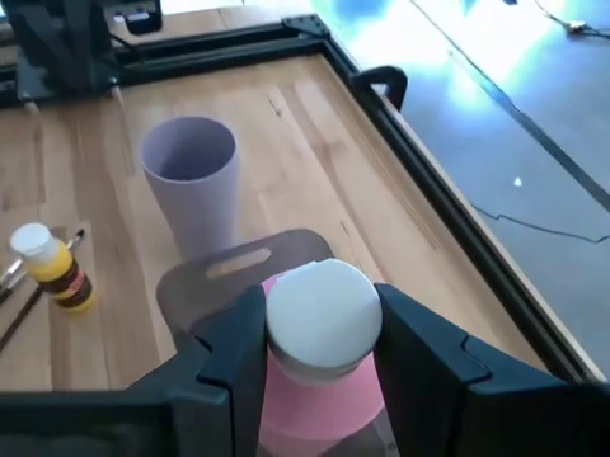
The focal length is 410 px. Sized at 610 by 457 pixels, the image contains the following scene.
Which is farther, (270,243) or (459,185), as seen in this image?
(459,185)

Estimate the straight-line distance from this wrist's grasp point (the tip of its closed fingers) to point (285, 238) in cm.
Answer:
23.1

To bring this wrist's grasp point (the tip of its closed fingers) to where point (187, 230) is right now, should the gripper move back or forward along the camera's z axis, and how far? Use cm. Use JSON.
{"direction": "forward", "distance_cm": 24.6}

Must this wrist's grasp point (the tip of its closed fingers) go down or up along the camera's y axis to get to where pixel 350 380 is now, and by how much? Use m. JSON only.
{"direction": "down", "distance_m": 0.021}

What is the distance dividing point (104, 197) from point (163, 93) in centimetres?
19.2

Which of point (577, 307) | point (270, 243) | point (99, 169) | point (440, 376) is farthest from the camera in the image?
point (577, 307)

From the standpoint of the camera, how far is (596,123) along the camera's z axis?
6.578 feet

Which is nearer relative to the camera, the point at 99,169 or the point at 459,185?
the point at 99,169

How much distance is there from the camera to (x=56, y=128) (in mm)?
502

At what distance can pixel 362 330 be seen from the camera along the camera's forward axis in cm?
9.1

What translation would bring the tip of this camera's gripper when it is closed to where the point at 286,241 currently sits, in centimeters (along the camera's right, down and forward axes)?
(-2.1, -0.7, 23.3)

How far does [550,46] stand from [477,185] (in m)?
1.323

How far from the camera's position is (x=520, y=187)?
171.6 cm

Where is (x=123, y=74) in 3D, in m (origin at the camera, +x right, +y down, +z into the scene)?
(-0.248, -0.212, 0.548)

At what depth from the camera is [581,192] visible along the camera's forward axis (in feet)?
5.666

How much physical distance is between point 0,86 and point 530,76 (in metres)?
2.403

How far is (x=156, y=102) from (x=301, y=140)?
0.677 ft

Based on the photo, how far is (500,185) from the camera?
1.711 m

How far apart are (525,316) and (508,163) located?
1.602 meters

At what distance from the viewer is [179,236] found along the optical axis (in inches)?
14.71

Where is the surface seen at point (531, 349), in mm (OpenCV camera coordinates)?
(206, 111, 383)

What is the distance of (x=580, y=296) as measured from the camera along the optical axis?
1.426m

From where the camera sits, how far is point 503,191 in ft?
5.571

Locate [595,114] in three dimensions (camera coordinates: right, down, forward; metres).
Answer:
(1.403, -0.552, 2.045)

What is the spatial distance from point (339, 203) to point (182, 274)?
212mm

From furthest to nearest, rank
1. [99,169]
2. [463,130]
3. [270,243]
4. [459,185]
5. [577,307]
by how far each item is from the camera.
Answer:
1. [463,130]
2. [459,185]
3. [577,307]
4. [99,169]
5. [270,243]

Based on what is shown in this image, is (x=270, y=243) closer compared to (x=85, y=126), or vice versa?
(x=270, y=243)
